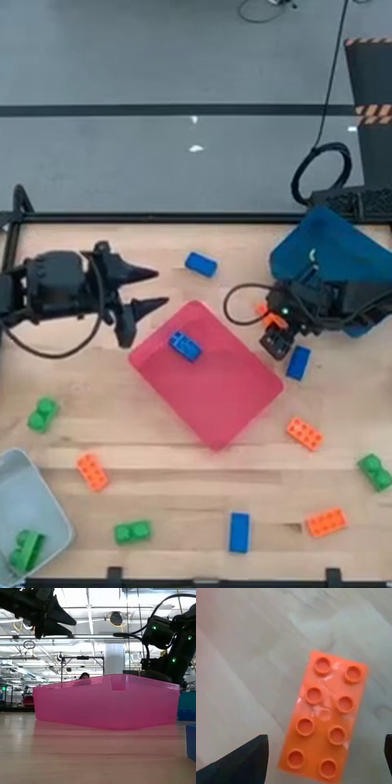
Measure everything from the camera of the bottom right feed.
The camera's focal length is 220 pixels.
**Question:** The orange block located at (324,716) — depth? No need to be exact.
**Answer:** Depth: 11 centimeters.

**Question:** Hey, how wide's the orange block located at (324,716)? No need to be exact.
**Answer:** It measures about 3 centimeters.

